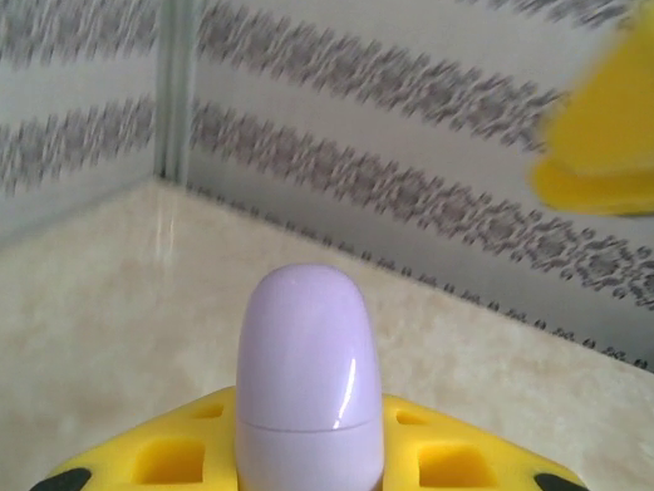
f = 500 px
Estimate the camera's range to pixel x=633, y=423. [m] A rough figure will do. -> Approximately 0.46 m.
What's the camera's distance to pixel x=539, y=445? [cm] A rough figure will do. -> 41 cm, roughly.
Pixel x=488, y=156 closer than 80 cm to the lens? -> yes
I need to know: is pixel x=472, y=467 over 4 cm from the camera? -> yes
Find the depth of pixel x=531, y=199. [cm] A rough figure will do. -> Maybe 58 cm.
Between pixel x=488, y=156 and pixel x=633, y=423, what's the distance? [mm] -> Just about 305 mm.
